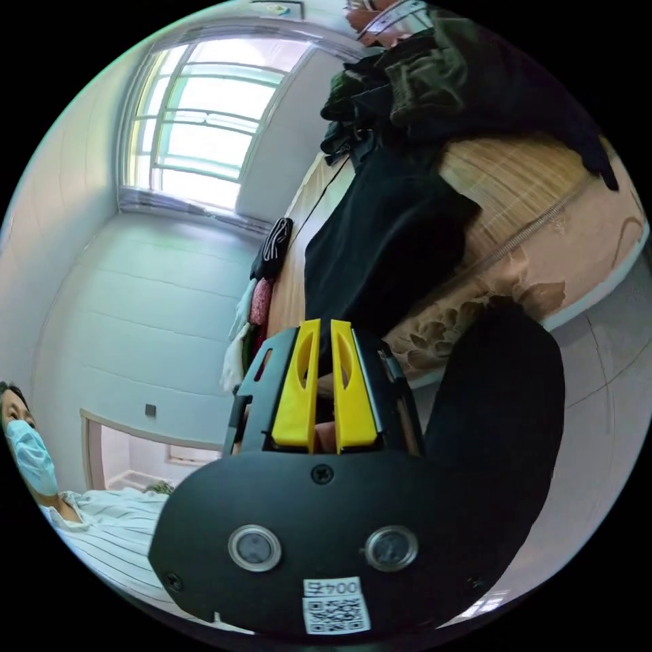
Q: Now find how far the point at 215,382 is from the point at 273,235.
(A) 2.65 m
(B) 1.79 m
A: B
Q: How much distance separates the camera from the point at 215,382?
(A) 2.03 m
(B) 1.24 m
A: A
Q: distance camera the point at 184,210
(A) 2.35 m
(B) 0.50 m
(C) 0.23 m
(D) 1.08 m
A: A
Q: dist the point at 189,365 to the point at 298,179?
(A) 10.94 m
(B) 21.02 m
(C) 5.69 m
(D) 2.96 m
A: D
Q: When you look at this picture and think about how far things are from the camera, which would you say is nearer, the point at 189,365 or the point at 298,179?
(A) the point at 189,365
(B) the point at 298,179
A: A
